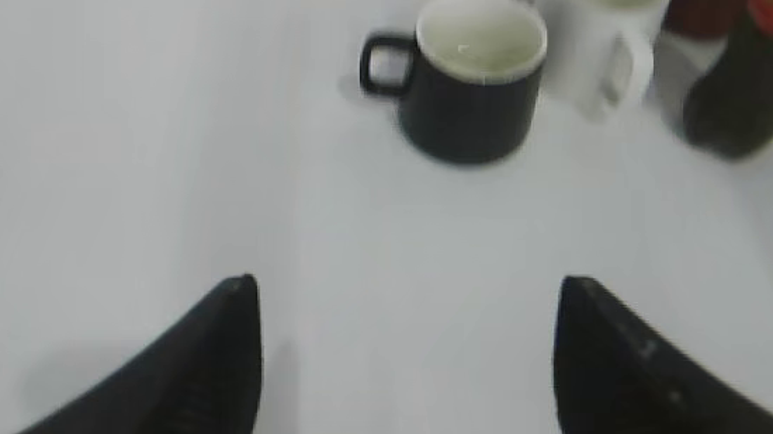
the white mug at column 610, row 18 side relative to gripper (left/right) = Right.
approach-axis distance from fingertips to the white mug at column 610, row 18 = 33.3 cm.
